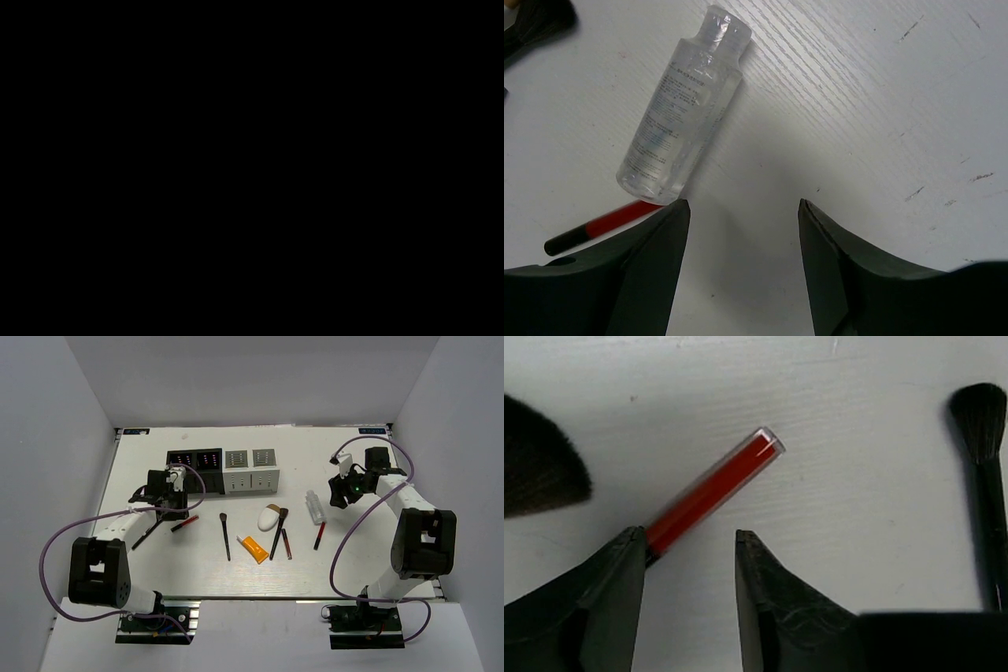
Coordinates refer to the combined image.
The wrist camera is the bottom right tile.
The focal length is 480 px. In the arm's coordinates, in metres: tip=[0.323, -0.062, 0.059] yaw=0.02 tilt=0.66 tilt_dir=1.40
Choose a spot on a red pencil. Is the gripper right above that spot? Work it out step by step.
Red pencil: at (715, 488)
Spot straight below the gripper: (677, 502)
Error right in the image: about 0.015 m
Error up in the image: about 0.006 m
Image right, in the arm's axes = (cos(yaw), sin(yaw)) = (cos(0.02), sin(0.02)) = (1.000, 0.020)
Image up, in the arm's axes = (-sin(yaw), cos(yaw)) = (-0.020, 1.000)
Move = error right * image right + error up * image up = 0.015 * (1.000, 0.020) + 0.006 * (-0.020, 1.000) = (0.015, 0.006) m
Target = tip + move = (0.323, -0.062) + (0.015, 0.006) = (0.338, -0.056) m
Length of the move = sqrt(0.015^2 + 0.006^2) = 0.016 m
Lined up (within 0.02 m)? 0.016 < 0.02, so yes
